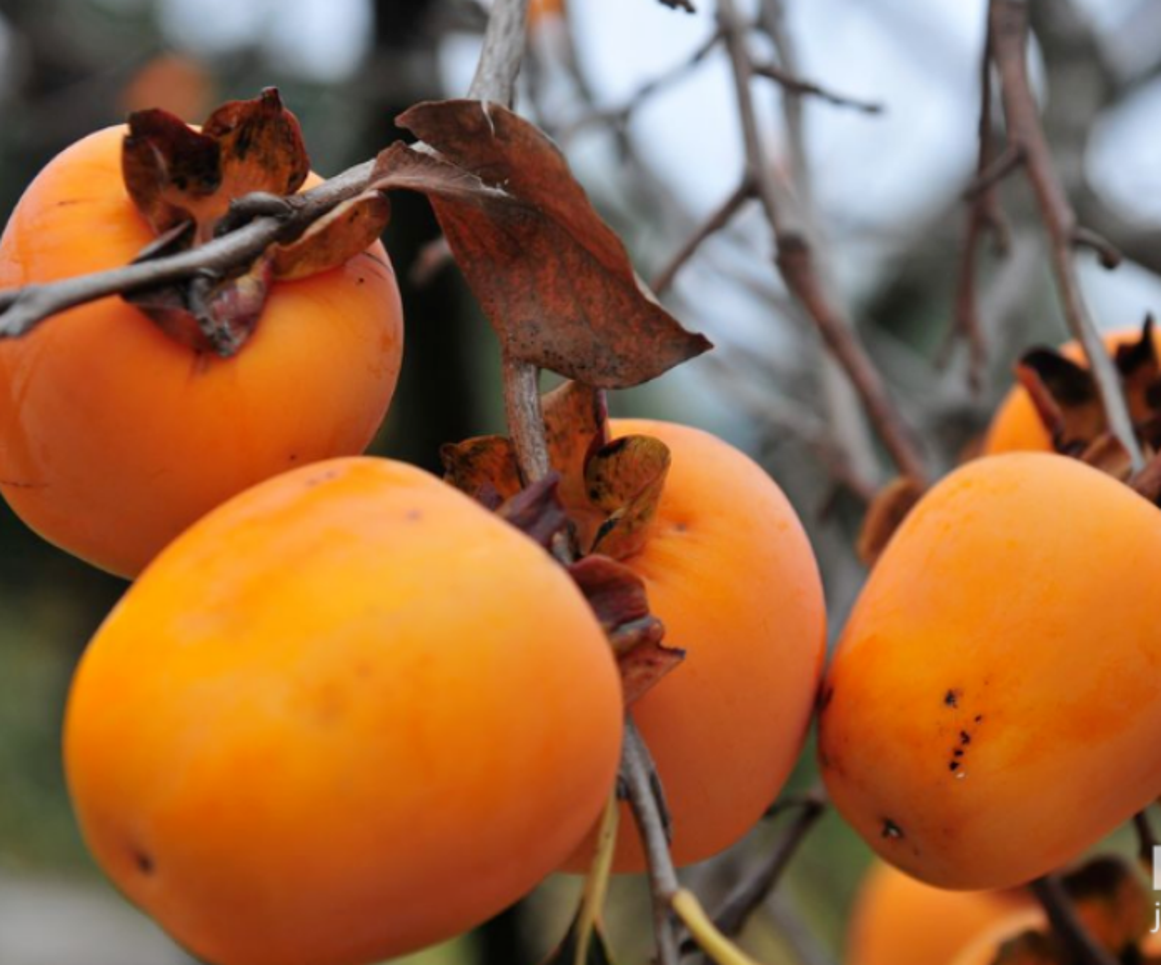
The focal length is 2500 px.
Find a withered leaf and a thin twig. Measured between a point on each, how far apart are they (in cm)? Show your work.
Withered leaf: at (535, 247), depth ≈ 37.0 cm
Thin twig: at (976, 230), depth ≈ 59.4 cm
Offset in the image plane ≈ 10.4 cm
Depth offset = 59.4 − 37.0 = 22.4 cm
Distance = √(offset in the image plane² + depth offset²) = √(10.4² + 22.4²) = 24.7 cm
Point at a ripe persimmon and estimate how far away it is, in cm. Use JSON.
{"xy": [725, 640], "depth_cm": 37.9}
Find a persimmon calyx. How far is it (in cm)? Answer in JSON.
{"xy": [590, 515], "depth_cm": 39.1}
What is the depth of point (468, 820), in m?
0.32
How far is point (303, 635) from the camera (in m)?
0.31
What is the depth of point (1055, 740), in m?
0.38
